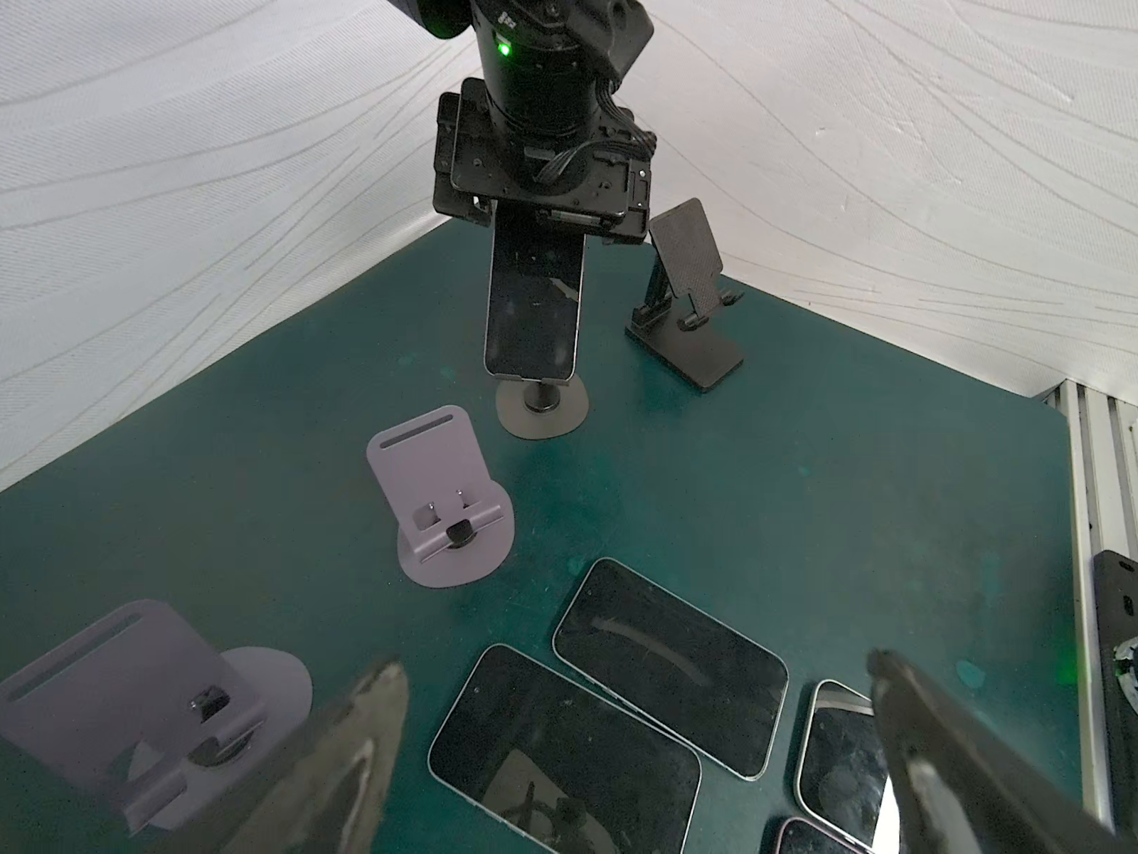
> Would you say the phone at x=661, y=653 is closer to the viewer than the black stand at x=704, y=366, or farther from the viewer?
closer
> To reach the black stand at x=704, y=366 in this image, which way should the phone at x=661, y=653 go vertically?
up
